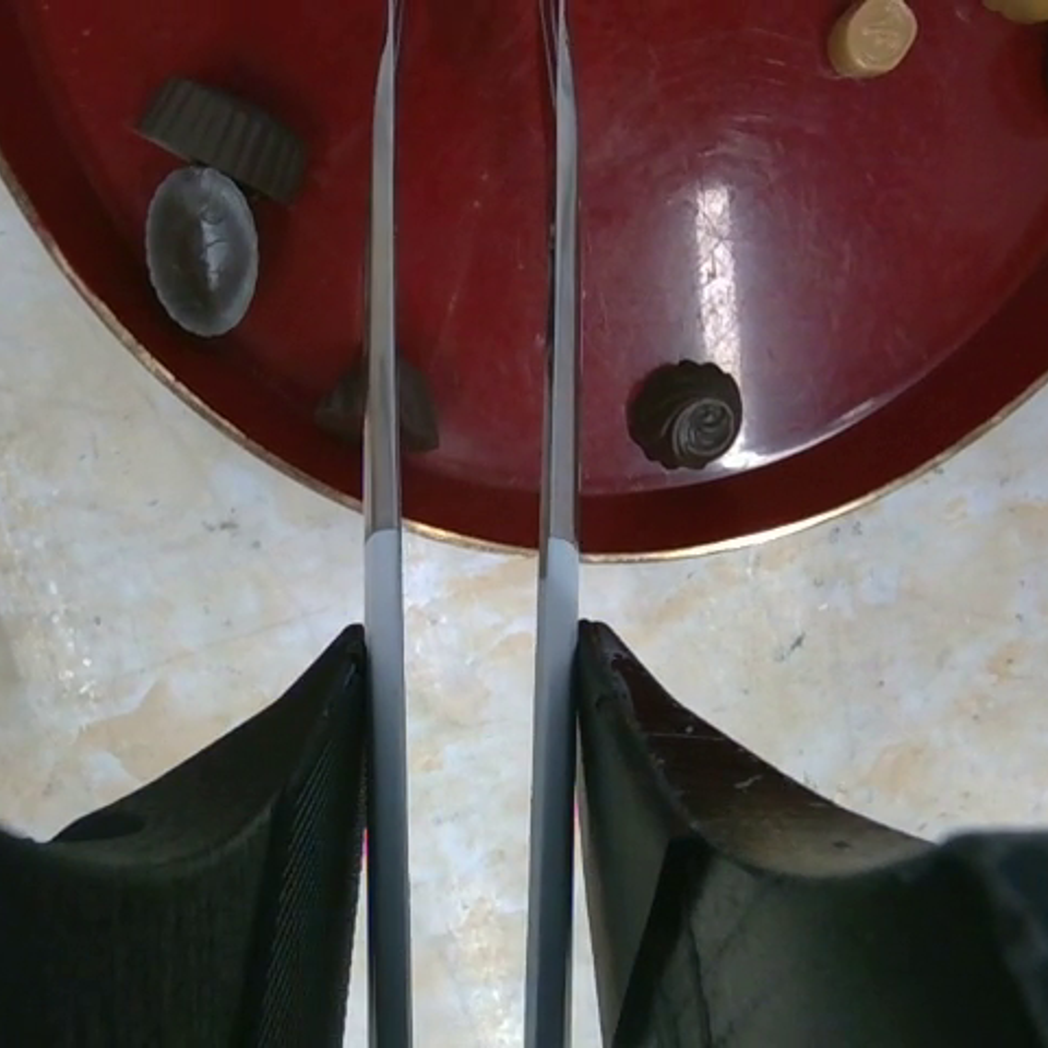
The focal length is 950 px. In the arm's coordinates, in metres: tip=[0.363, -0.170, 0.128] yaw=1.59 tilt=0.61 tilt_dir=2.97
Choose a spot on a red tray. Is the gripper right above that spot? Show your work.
Red tray: pixel (867, 239)
Where the gripper would land: (428, 508)
Error right in the picture ≈ 0.116 m
Error up in the picture ≈ 0.066 m
Picture right, in the arm's axes = (cos(yaw), sin(yaw)) = (cos(1.59), sin(1.59)) = (-0.019, 1.000)
Picture up, in the arm's axes = (-sin(yaw), cos(yaw)) = (-1.000, -0.019)
Move = error right × picture right + error up × picture up = 0.116 × (-0.019, 1.000) + 0.066 × (-1.000, -0.019) = (-0.068, 0.115) m
Goal = tip + move = (0.363, -0.170) + (-0.068, 0.115) = (0.295, -0.055) m
Length of the move = √((-0.068)² + 0.115²) = 0.134 m
Lined up (within 0.02 m)? 0.134 ≥ 0.02, so no
